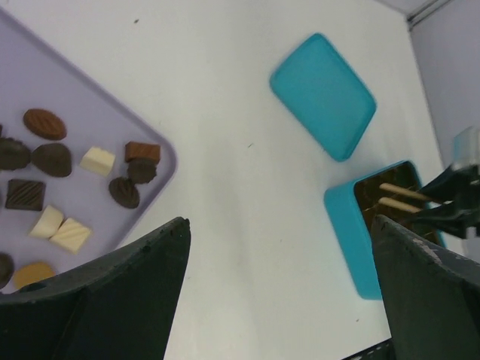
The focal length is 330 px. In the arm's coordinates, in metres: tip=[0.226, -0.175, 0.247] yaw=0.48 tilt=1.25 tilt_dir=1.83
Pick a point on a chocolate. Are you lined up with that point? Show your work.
Chocolate: at (51, 157)
Where the gripper would land if lowered vertically: (156, 257)
Gap right in the picture ≈ -0.106 m
Gap up in the picture ≈ 0.083 m
Picture right, in the arm's axes = (cos(yaw), sin(yaw)) = (cos(0.48), sin(0.48)) = (0.887, 0.462)
Picture up, in the arm's axes = (-sin(yaw), cos(yaw)) = (-0.462, 0.887)
Move = gap right * picture right + gap up * picture up = -0.106 * (0.887, 0.462) + 0.083 * (-0.462, 0.887) = (-0.132, 0.025) m
New position = tip + move = (0.226, -0.175) + (-0.132, 0.025) = (0.094, -0.150) m
Length of the move = sqrt((-0.132)^2 + 0.025^2) = 0.134 m
Lined up (within 0.02 m)? 0.134 >= 0.02, so no
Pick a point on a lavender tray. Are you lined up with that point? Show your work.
Lavender tray: at (18, 77)
Where the gripper would land if lowered vertically: (156, 257)
Gap right in the picture ≈ -0.146 m
Gap up in the picture ≈ 0.165 m
Picture right, in the arm's axes = (cos(yaw), sin(yaw)) = (cos(0.48), sin(0.48)) = (0.887, 0.462)
Picture up, in the arm's axes = (-sin(yaw), cos(yaw)) = (-0.462, 0.887)
Move = gap right * picture right + gap up * picture up = -0.146 * (0.887, 0.462) + 0.165 * (-0.462, 0.887) = (-0.206, 0.079) m
New position = tip + move = (0.226, -0.175) + (-0.206, 0.079) = (0.020, -0.096) m
Length of the move = sqrt((-0.206)^2 + 0.079^2) = 0.221 m
Lined up (within 0.02 m)? 0.221 >= 0.02, so no
